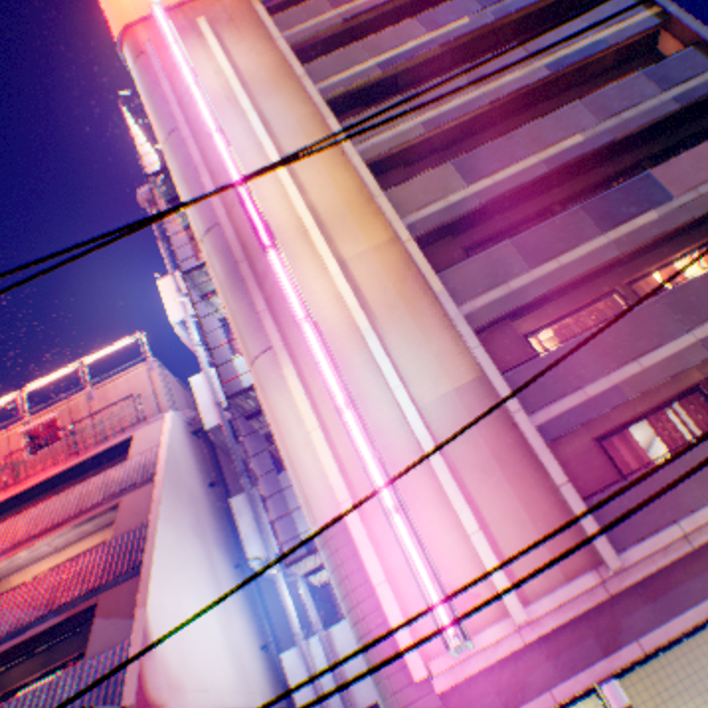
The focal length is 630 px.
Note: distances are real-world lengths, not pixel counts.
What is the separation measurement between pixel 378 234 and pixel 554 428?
6.85m

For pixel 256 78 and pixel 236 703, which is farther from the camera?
pixel 256 78

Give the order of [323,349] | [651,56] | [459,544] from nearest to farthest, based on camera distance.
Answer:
[459,544] → [323,349] → [651,56]

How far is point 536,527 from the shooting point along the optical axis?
39.3ft

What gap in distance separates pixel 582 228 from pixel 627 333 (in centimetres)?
305

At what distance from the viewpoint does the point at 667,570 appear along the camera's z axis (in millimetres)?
11098

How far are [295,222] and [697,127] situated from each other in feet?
38.4

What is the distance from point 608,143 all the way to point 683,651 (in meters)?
13.9

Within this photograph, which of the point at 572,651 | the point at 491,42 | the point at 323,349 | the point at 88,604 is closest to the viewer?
the point at 572,651

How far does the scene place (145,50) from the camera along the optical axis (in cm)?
2260

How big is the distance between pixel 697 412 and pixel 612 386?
266cm

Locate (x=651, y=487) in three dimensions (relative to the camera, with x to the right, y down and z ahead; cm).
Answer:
(572, 253, 1163)

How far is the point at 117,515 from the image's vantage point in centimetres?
1903

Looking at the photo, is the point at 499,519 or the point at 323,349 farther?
the point at 323,349

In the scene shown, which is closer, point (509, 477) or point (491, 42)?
point (509, 477)

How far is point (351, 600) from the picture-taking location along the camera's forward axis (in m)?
12.4

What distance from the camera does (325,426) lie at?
14.1m

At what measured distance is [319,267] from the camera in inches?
640

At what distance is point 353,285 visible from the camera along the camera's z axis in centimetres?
1575

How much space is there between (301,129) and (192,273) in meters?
5.71

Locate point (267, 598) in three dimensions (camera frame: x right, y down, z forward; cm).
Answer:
(-270, 799, 2138)

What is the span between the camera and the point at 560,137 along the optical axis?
1628 cm

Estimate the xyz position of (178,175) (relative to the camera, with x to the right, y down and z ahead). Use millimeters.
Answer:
(-5130, -5412, 19480)
